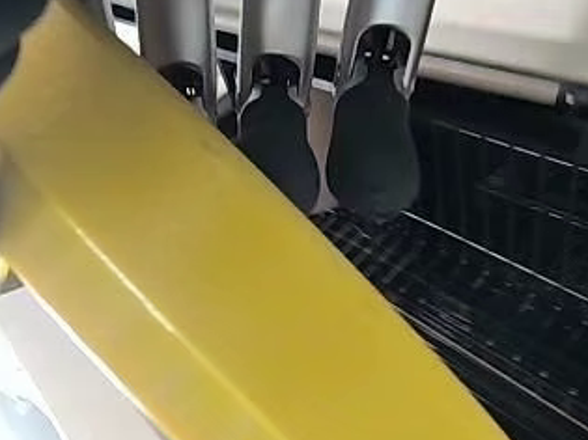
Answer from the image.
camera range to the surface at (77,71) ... 85 millimeters
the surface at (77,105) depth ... 84 millimeters
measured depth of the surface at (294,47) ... 144 millimeters
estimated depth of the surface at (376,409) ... 93 millimeters
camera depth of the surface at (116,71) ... 87 millimeters
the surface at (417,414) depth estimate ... 96 millimeters
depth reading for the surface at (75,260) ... 84 millimeters
